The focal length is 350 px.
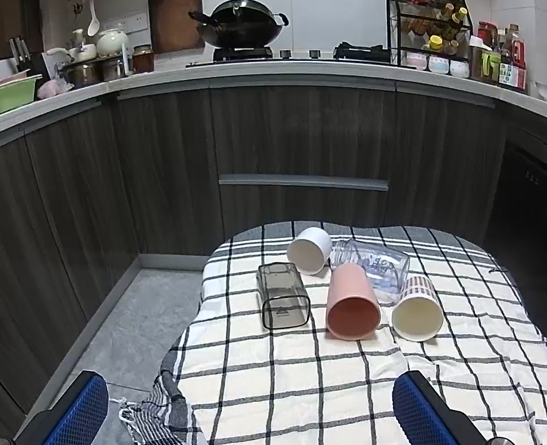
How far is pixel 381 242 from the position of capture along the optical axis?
69.7cm

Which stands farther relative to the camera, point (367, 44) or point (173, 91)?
point (367, 44)

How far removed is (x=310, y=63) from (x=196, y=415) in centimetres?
98.8

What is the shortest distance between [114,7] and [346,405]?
6.359 feet

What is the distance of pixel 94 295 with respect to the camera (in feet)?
3.571

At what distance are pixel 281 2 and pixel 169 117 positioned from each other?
0.825 metres

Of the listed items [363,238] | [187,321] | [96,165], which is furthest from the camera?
[187,321]

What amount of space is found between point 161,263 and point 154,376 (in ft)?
1.903

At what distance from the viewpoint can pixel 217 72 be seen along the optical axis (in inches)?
40.94

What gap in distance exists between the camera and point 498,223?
3.411 ft

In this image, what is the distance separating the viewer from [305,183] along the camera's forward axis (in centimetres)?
120.1

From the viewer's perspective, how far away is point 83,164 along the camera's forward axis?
1.014 metres

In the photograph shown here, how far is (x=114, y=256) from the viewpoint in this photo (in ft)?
4.017

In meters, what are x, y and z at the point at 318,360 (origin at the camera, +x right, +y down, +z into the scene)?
(0.060, 0.178, 0.425)

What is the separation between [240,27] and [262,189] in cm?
62.2

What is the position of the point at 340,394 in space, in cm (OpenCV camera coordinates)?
(8.3, 20.1, 37.2)

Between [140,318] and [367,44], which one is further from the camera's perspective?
[367,44]

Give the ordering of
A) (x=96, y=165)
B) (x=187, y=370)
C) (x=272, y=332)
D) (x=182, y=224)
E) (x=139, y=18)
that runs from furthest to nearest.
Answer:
(x=139, y=18), (x=182, y=224), (x=96, y=165), (x=272, y=332), (x=187, y=370)

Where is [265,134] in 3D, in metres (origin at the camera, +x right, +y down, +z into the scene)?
(-0.026, -0.295, 1.142)

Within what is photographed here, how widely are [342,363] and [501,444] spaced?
0.382 m

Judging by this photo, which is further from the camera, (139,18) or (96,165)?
(139,18)

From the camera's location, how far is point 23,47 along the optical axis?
1.093 meters

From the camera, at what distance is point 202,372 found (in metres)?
0.406
